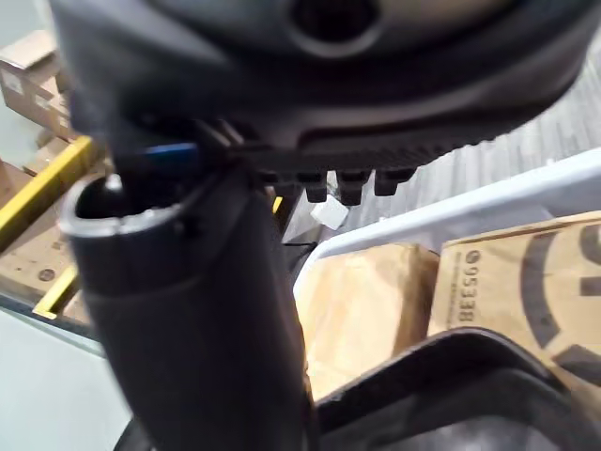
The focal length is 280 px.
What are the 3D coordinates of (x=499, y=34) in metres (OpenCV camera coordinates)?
(0.029, -0.030, 0.043)

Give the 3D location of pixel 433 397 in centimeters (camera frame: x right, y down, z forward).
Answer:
(4.6, 6.2, 10.4)

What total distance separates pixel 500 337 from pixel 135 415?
3.96 inches

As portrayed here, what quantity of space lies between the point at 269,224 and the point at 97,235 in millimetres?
31

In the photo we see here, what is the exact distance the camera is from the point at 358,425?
0.116 metres

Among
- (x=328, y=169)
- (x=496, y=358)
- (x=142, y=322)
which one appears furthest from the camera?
(x=496, y=358)

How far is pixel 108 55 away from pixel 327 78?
0.036 meters

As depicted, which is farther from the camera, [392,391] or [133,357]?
[392,391]

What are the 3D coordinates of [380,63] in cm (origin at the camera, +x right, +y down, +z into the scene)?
(1.2, -2.7, 4.6)

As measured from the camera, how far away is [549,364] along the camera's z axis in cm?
10.1

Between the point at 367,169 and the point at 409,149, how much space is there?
12mm

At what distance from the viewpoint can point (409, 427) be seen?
105 mm

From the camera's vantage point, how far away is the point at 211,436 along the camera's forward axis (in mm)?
53

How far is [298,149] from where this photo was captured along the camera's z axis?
0.188 ft

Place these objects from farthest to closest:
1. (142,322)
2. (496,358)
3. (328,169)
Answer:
(496,358) → (328,169) → (142,322)

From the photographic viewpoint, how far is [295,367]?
65mm

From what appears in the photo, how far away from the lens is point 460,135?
0.058 metres

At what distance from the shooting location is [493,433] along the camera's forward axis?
0.090 metres

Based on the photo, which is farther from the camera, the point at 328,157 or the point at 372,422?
the point at 372,422

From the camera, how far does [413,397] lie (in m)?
0.109

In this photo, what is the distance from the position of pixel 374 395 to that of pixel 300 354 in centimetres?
6.1

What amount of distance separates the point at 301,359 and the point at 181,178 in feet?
0.163

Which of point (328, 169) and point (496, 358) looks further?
point (496, 358)
